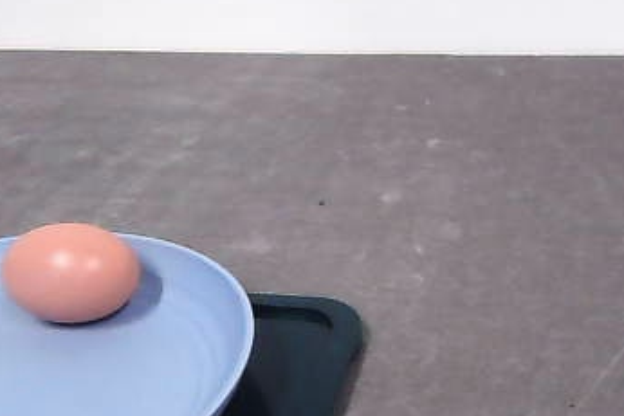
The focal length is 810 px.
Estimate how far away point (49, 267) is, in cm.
33.6
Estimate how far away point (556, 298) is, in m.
0.384
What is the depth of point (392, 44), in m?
0.719
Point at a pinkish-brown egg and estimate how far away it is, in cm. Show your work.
Position in the image: (67, 271)
Edges: (70, 224), (70, 323)
Span in the image = 323 − 224 = 99 px
Physical span ≈ 4.2 cm
Depth = focal length × physical span ÷ span in the image = 810 × 4.2 ÷ 99 = 34.4 cm
